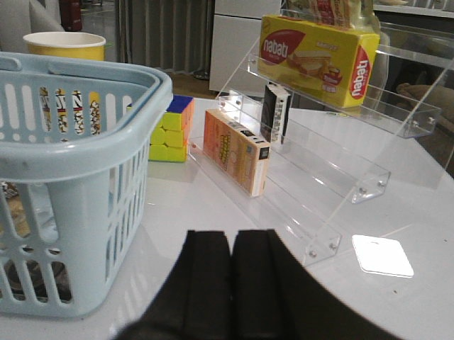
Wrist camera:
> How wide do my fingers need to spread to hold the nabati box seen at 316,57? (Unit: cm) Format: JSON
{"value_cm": 9.0}
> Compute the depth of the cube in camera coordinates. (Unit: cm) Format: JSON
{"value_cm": 55.5}
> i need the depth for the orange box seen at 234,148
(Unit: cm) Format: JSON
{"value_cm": 51.9}
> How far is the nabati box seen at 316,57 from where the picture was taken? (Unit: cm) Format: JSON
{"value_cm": 46.9}
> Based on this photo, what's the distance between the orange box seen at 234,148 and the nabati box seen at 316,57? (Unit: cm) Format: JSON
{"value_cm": 16.9}
